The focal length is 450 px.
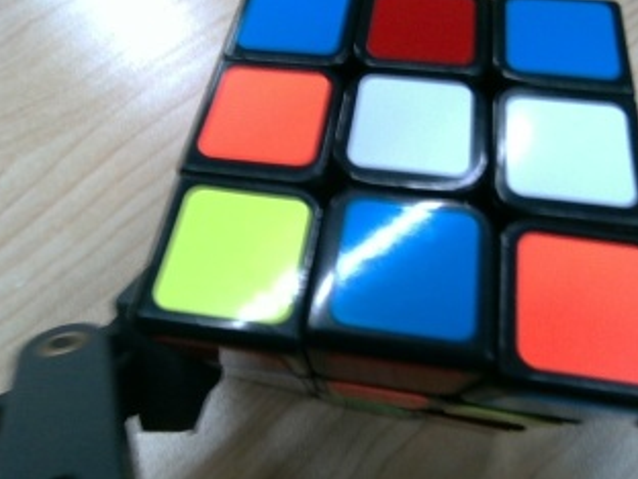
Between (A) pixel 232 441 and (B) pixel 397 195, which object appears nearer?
(B) pixel 397 195

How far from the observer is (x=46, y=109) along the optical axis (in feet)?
0.45

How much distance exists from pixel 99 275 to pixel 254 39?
7.2cm

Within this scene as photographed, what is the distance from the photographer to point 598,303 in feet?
0.17

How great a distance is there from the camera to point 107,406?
0.177ft

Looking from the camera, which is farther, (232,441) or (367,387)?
(232,441)

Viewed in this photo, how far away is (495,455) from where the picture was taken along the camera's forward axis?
0.09 meters

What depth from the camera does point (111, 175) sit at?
4.90 inches

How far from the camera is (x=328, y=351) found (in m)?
0.05

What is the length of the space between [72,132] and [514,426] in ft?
0.45

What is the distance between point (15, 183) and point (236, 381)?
3.28 inches

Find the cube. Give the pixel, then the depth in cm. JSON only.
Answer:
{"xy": [409, 197], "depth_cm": 5.9}

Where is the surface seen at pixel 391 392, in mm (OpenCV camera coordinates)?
(12, 25, 73)

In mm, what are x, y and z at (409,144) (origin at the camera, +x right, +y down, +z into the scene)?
(13, -14, 62)

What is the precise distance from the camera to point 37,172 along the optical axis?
0.13 meters

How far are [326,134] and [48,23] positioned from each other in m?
0.14

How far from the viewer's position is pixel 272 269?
57 mm

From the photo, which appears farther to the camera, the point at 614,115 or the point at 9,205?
the point at 9,205
